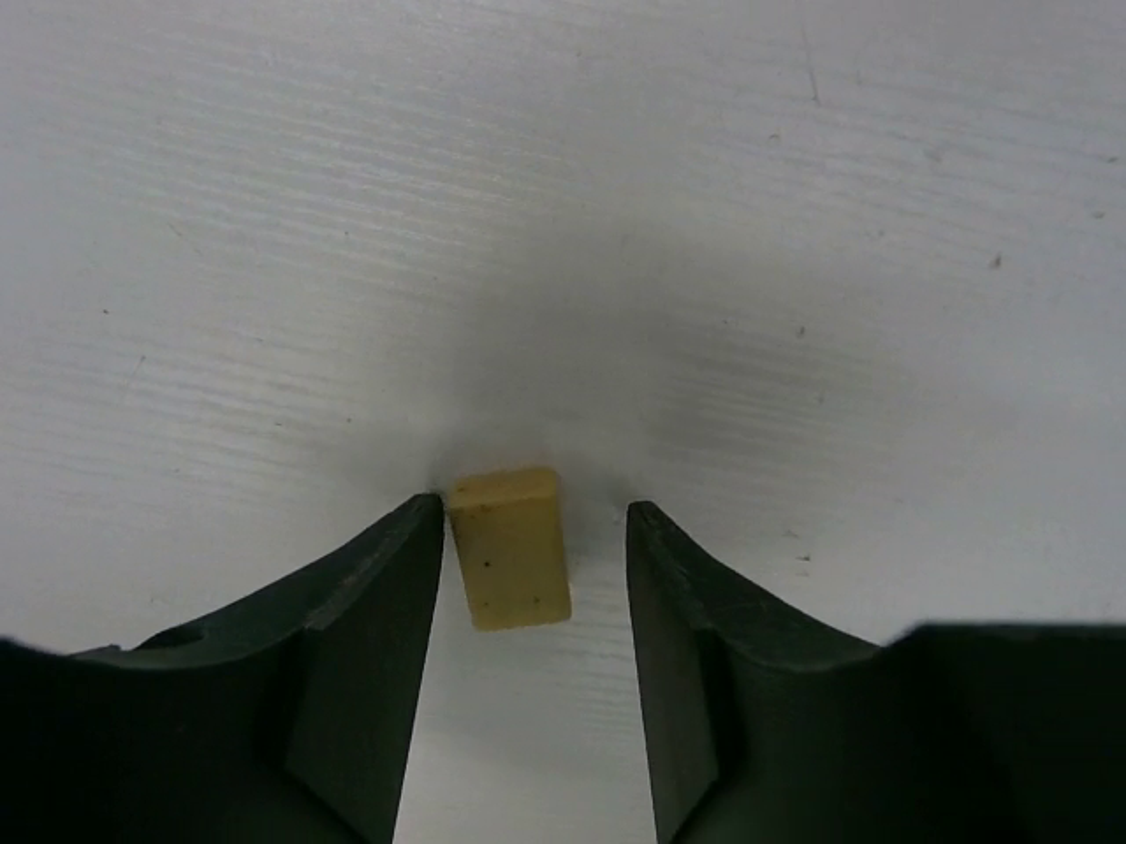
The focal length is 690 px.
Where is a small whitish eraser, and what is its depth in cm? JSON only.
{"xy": [502, 510], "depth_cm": 13.9}
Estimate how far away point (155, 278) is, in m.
0.129
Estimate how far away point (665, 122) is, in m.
0.122
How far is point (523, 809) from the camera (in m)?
0.189
